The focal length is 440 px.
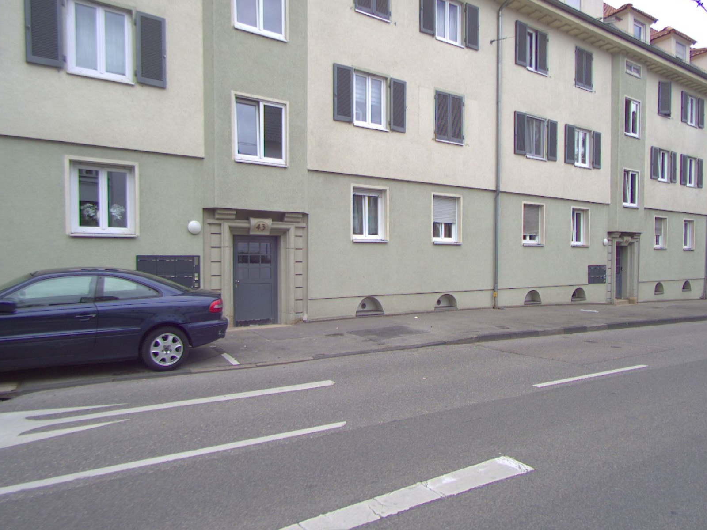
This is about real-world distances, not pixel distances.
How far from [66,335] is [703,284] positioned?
28.7 meters

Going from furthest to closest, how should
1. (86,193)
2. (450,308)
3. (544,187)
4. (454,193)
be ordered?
(544,187), (454,193), (450,308), (86,193)

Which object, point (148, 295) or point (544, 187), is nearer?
point (148, 295)

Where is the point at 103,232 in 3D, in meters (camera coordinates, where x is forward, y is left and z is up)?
(8.57, 4.98, 0.63)

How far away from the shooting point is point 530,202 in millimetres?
15903

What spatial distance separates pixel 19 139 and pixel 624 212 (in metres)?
20.5

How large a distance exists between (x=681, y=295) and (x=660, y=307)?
26.7ft

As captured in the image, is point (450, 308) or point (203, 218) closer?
point (203, 218)

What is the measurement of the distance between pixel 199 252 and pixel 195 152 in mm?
2110

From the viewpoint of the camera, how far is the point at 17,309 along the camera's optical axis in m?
5.21

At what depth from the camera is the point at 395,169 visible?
40.3 feet

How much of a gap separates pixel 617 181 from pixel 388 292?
12.2 metres

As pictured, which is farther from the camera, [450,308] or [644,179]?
[644,179]

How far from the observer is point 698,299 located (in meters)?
19.4

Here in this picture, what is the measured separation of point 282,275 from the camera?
35.0 feet

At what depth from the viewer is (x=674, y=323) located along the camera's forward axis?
41.2 feet

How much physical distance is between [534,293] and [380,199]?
7.51m

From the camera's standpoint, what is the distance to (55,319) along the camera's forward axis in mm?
5462

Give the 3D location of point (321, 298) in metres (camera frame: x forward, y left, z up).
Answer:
(11.22, 0.83, -0.84)

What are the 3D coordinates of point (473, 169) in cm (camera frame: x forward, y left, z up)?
(1396, -380, 294)

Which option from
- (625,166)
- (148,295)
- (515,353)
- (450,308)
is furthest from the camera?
(625,166)

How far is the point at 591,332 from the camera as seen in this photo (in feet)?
34.6

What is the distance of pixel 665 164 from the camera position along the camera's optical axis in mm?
20685
